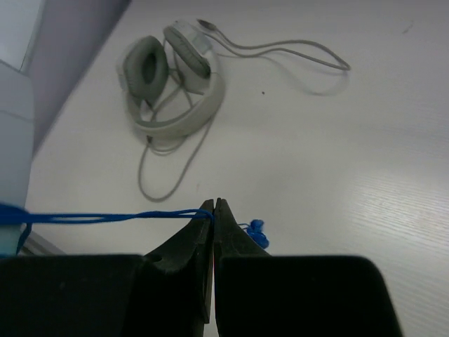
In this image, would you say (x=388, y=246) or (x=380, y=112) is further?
(x=380, y=112)

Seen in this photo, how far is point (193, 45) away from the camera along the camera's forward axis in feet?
1.45

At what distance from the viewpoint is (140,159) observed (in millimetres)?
494

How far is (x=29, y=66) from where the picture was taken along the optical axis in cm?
62.6

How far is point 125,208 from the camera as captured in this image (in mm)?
467

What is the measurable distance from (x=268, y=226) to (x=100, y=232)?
0.29 m

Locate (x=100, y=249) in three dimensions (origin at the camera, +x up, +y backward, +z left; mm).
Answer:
(-129, -455, 208)

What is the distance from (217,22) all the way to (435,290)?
1.839ft

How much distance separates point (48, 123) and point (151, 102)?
0.31 meters

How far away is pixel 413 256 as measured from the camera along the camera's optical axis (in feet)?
0.97

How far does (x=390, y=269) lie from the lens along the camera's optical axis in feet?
0.98

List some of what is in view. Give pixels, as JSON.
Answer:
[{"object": "grey cable", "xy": [294, 53]}, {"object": "blue cord", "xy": [112, 217]}]

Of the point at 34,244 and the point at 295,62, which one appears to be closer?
the point at 295,62

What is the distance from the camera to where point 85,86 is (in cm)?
65.2

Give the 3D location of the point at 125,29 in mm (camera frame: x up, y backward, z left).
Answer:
(350, -683, 250)

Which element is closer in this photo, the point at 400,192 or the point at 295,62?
the point at 400,192

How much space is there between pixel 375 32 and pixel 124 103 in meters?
0.43

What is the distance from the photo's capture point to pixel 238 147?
0.43 metres
